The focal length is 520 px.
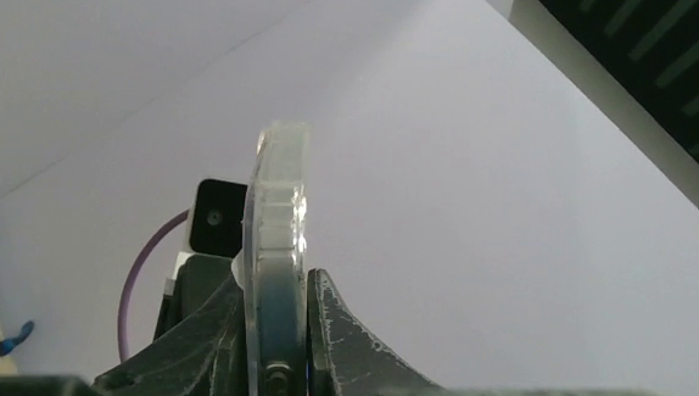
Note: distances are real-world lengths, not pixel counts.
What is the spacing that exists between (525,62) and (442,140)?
7.66 inches

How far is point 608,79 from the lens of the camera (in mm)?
2571

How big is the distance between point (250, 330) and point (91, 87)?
31.57 inches

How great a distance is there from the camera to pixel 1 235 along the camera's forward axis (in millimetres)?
826

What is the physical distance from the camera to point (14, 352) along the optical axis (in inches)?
29.88

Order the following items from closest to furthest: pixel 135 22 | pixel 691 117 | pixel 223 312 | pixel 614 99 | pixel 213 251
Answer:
pixel 223 312
pixel 213 251
pixel 135 22
pixel 691 117
pixel 614 99

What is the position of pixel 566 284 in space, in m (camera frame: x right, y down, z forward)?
(0.304, 0.121, 0.757)

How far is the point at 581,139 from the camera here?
82.3 cm

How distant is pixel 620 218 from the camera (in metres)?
0.782

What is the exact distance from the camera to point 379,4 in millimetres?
924

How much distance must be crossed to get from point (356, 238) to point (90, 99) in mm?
471

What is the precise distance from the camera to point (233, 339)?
0.301 feet

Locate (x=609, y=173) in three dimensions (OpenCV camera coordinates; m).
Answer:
(0.385, -0.037, 0.804)

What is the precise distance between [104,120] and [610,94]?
2.391 metres

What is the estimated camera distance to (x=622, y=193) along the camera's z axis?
79.4 cm

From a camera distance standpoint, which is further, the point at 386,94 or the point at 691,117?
the point at 691,117

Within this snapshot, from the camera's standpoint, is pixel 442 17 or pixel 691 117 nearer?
pixel 442 17

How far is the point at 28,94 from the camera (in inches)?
28.11

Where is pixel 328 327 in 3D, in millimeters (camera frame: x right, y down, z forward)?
(-4, 24, 98)

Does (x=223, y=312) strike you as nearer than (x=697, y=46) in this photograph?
Yes

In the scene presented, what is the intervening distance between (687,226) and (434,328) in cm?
38.9

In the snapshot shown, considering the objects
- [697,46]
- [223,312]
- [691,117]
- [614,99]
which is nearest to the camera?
[223,312]

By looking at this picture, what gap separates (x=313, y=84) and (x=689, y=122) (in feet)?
6.999
